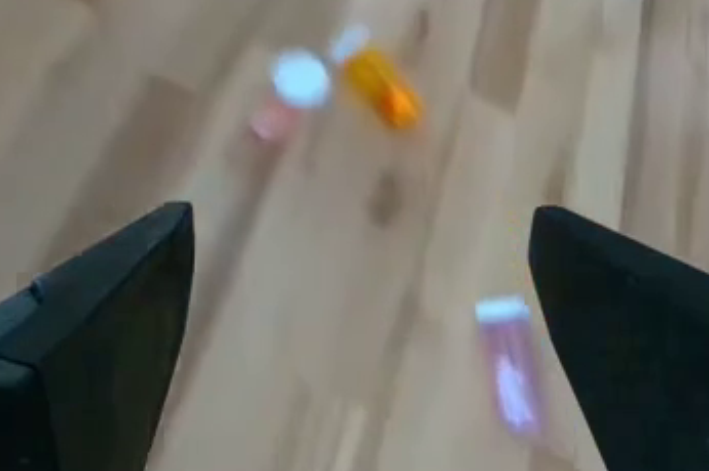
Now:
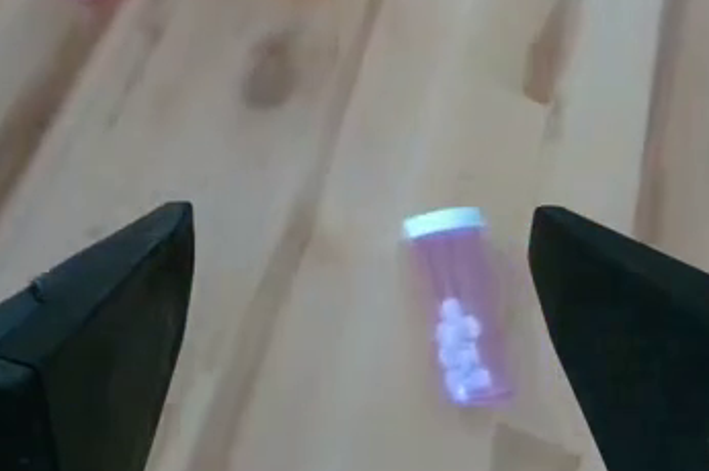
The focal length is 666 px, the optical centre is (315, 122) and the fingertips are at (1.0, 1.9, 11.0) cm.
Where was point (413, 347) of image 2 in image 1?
[483, 399]
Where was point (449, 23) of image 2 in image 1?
[495, 167]
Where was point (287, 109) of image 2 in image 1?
[397, 225]
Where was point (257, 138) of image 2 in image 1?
[378, 247]
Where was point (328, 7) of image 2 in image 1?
[419, 151]
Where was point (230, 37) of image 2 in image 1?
[358, 171]
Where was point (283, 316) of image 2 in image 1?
[401, 374]
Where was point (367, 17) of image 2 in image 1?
[444, 158]
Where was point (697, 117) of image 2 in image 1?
[650, 233]
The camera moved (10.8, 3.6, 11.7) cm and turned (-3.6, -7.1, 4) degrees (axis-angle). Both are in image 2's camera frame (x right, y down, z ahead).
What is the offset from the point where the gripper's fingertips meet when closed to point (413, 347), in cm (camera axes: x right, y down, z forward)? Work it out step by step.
Match in image 1: (483, 399)
Lens distortion: small
Without the rotation = (483, 399) rotated by (3.6, 7.1, -4) degrees = (587, 346)
Shift in x = 587 - 413 = 174 px
Pixels from centre = 587 - 315 = 272 px
Depth = (focal length * move right - pixels from centre * move ahead) / shift = (666 * 10.8 - 272 * 11.7) / 174 = (7192.8 - 3182.4) / 174 = 4010.4 / 174 = 23.0 cm
Right of the camera = (x - centre x) * depth / focal length = (413 - 315) * 23.0 / 666 = 3.4 cm
Down from the camera = (y - centre y) * depth / focal length = (347 - 122) * 23.0 / 666 = 7.8 cm
From the fingertips = (right, down, depth) - fingertips = (3.4, 7.8, 23.0) - (1.0, 1.9, 11.0) = (2.4, 5.9, 12.0) cm
Between the fingers? no
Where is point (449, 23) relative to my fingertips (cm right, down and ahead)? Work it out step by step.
Match in image 1: (495, 167)
Lens distortion: small
Without the rotation = (495, 167) rotated by (3.6, 7.1, -4) degrees = (588, 110)
Shift in x = 588 - 449 = 139 px
Pixels from centre = 588 - 315 = 273 px
Depth = (focal length * move right - pixels from centre * move ahead) / shift = (666 * 10.8 - 273 * 11.7) / 139 = (7192.8 - 3194.1) / 139 = 3998.7 / 139 = 28.8 cm
Right of the camera = (x - centre x) * depth / focal length = (449 - 315) * 28.8 / 666 = 5.8 cm
Down from the camera = (y - centre y) * depth / focal length = (23 - 122) * 28.8 / 666 = -4.3 cm
From the fingertips = (right, down, depth) - fingertips = (5.8, -4.3, 28.8) - (1.0, 1.9, 11.0) = (4.8, -6.2, 17.8) cm
Between the fingers? no
